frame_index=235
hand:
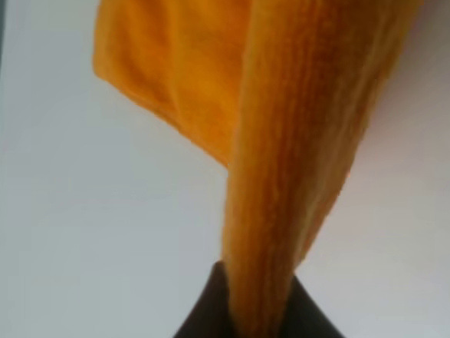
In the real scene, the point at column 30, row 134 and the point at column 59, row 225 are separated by 3 inches, point to point.
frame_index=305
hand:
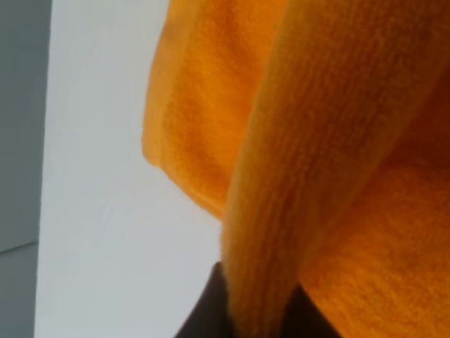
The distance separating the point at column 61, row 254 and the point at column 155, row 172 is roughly 4 inches.
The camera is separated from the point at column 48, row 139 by 11 inches.
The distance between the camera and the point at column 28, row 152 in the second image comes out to 17 inches.
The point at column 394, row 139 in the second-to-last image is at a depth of 9 inches.
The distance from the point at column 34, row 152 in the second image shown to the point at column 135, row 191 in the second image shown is 9 inches.
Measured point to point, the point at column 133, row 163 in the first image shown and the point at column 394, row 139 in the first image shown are 7 inches apart.
